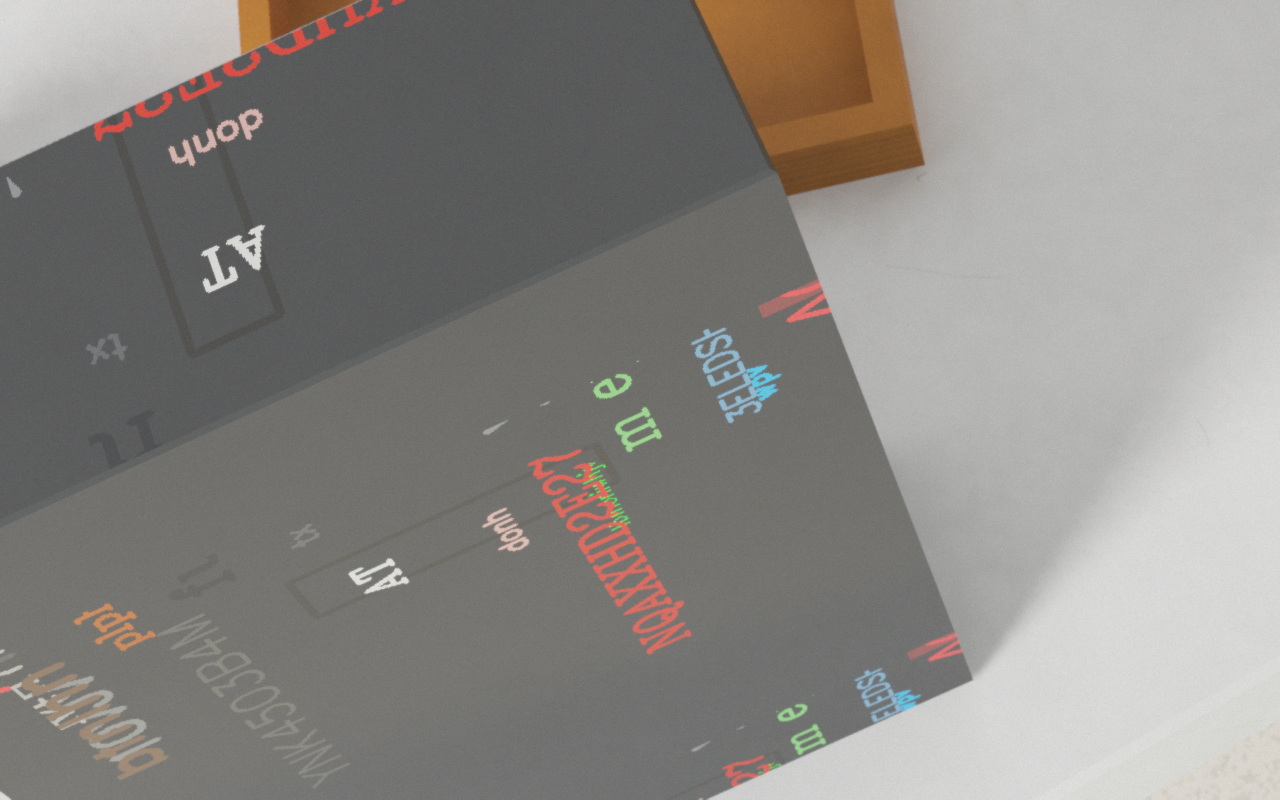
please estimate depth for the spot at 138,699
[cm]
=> 48.4 cm from the camera.
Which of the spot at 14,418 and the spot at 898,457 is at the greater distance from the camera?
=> It's the spot at 898,457.
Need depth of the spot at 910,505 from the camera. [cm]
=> 62.2 cm from the camera.
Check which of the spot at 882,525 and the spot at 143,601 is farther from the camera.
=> That would be the spot at 882,525.
